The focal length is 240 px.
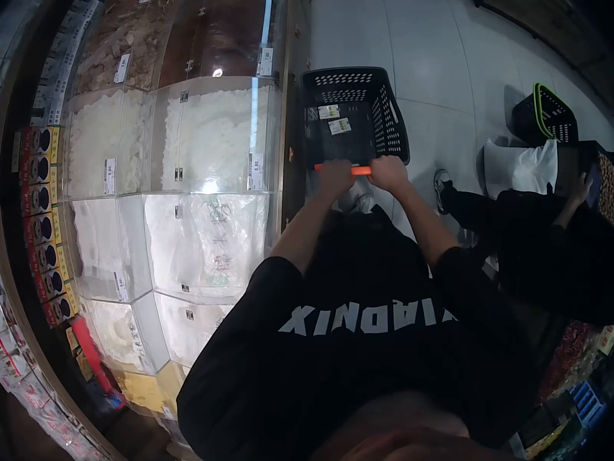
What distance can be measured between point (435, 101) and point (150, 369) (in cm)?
212.4

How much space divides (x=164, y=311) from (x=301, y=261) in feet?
2.070

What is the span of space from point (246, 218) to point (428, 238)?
0.454 metres

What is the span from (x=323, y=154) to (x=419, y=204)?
3.078 feet

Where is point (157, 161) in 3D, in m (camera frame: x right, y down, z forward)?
(-0.492, -0.230, 0.647)

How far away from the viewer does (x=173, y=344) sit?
75.3 centimetres

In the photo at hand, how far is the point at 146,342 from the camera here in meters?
0.610

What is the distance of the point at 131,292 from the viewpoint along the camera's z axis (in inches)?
23.06

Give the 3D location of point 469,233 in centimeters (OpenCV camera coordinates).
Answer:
(114.4, 2.3, 137.6)

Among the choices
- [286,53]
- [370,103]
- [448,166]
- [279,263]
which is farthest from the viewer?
[448,166]

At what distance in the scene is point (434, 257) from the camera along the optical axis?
40.9cm

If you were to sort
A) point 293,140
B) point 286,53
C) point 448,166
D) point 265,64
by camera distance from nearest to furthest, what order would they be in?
point 265,64 < point 286,53 < point 293,140 < point 448,166

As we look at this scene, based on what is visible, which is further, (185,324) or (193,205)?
(185,324)

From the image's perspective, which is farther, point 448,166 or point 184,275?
point 448,166

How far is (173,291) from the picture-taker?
0.661 m

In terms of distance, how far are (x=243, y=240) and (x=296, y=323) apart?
0.404 m

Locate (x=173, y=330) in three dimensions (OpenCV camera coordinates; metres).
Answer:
(-0.496, 0.380, 0.728)

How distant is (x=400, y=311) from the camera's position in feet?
0.942

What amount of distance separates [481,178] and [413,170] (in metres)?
0.529

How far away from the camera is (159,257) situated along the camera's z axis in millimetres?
650

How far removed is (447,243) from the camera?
397mm

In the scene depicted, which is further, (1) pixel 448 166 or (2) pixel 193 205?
(1) pixel 448 166

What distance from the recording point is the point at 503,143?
3.948 ft
